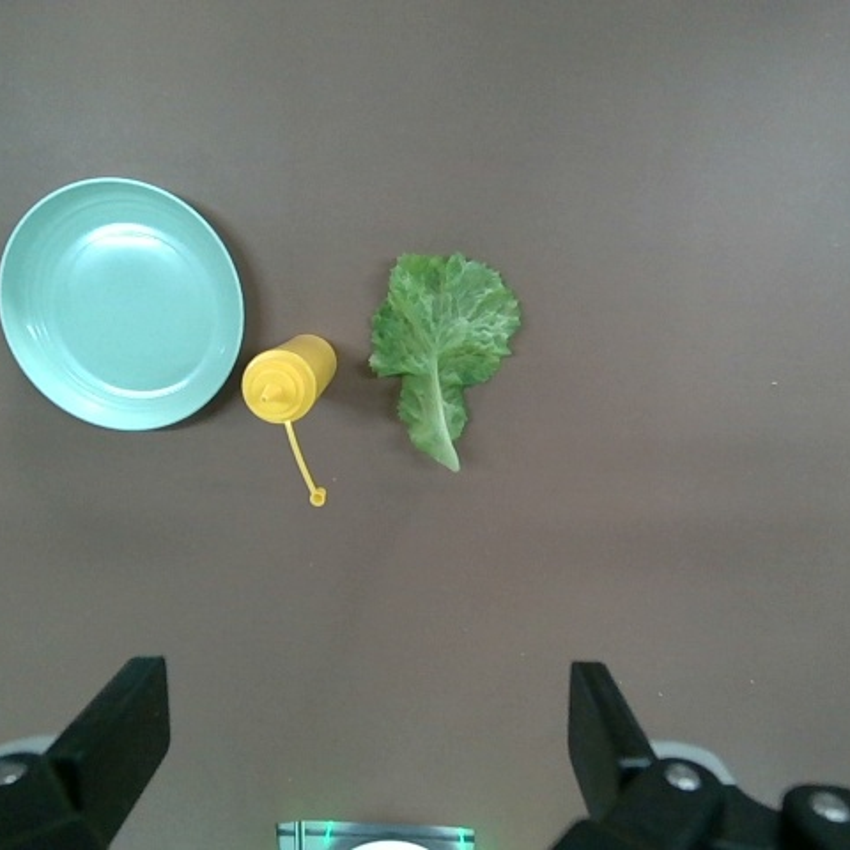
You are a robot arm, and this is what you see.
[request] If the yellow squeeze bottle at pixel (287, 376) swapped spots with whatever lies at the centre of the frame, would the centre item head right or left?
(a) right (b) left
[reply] b
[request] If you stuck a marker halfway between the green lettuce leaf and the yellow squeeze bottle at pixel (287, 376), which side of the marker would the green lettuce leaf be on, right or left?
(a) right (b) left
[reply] a
